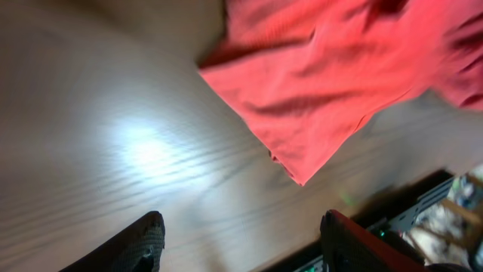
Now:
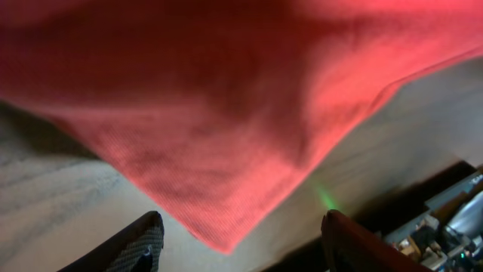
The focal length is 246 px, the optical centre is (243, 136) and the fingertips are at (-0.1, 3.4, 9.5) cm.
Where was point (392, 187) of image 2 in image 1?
[389, 184]
